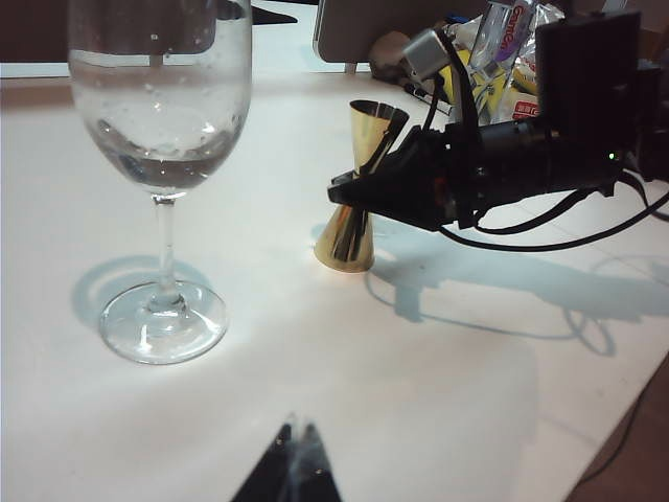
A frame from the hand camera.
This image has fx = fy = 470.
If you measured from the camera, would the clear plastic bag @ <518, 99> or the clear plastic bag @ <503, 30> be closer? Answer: The clear plastic bag @ <503, 30>
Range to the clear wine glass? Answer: 19.7cm
